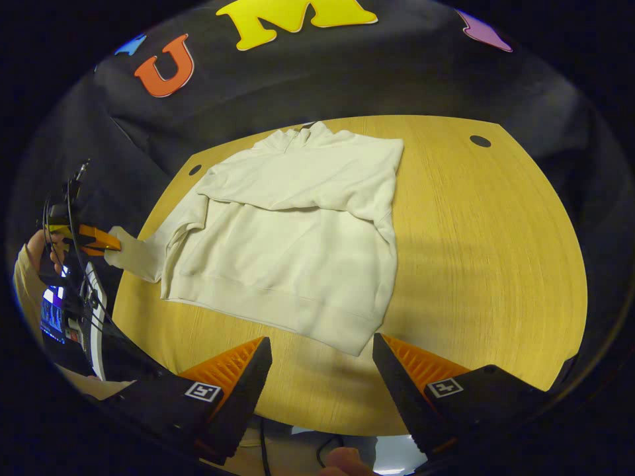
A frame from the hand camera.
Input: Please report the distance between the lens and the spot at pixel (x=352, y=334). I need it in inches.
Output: 9.0 inches
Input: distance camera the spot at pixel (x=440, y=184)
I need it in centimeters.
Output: 31.8 centimeters
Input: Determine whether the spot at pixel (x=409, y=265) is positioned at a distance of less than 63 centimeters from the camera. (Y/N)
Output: Y
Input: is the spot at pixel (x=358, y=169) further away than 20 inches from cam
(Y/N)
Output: N
